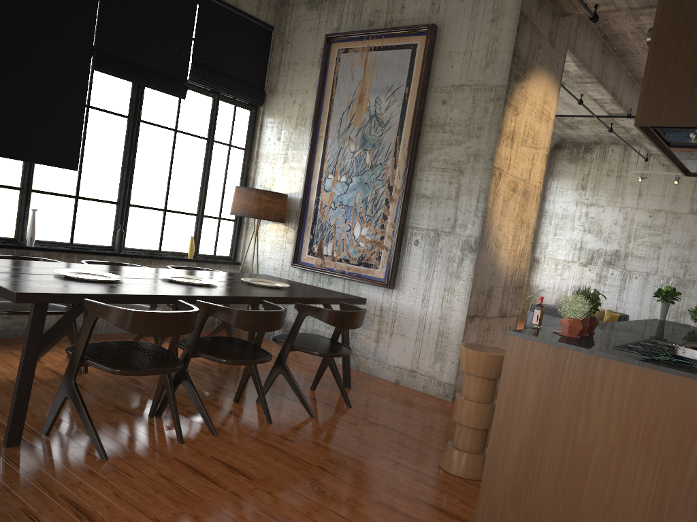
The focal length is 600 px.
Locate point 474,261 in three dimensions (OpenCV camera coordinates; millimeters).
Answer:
(1383, -211, 6643)

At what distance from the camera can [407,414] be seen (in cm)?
599

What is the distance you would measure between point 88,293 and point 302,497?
1.97 meters

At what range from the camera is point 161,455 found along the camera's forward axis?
4092mm

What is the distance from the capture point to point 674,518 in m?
3.06

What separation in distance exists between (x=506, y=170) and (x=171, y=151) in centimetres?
419

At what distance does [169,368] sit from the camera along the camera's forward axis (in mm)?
4153

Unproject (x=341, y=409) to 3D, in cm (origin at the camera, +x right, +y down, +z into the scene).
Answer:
(-7, 124, 579)

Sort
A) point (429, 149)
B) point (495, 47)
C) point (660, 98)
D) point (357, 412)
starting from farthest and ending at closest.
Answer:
1. point (429, 149)
2. point (495, 47)
3. point (357, 412)
4. point (660, 98)

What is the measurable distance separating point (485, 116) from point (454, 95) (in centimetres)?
49

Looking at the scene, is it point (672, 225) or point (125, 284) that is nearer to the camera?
point (125, 284)

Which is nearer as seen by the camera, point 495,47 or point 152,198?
point 495,47

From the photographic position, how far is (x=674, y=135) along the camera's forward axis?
11.3 feet

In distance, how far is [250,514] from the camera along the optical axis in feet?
11.4

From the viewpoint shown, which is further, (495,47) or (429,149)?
(429,149)

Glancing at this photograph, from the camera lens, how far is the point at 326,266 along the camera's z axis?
7.85 meters

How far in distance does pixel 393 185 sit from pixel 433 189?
518 mm

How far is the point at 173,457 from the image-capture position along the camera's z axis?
4.09 metres

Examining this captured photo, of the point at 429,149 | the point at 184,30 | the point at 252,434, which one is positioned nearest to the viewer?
the point at 252,434

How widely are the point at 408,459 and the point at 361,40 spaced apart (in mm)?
5314

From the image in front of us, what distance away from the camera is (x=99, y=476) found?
11.9ft

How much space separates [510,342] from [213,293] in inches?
101

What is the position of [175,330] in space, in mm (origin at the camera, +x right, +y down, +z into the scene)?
(-1162, 337, 4046)
